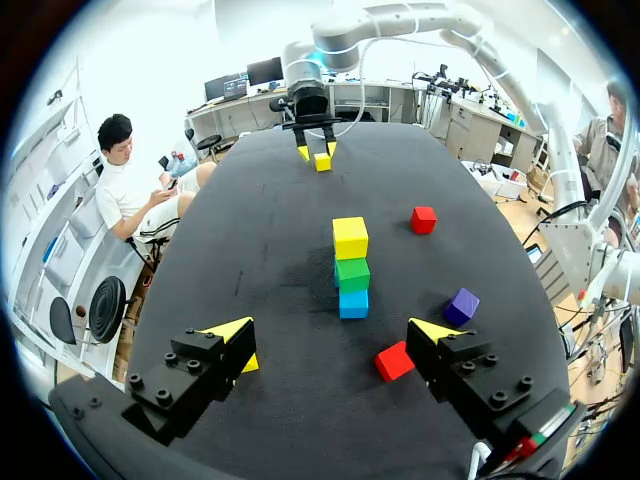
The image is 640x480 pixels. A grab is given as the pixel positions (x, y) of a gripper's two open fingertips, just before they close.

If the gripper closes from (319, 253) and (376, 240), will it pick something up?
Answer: Yes

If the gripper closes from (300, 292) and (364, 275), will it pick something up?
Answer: No

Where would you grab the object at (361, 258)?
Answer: [[325, 267], [377, 263]]

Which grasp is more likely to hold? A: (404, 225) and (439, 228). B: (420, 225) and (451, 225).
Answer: A

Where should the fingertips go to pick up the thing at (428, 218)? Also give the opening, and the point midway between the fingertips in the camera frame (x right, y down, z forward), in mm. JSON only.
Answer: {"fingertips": [[397, 215], [445, 232]], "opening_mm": 84, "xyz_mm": [146, -33, 312]}

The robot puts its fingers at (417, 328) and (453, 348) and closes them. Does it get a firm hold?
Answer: No

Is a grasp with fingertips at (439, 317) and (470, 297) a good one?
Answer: Yes

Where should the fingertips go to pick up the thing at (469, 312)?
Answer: [[435, 291], [479, 327]]

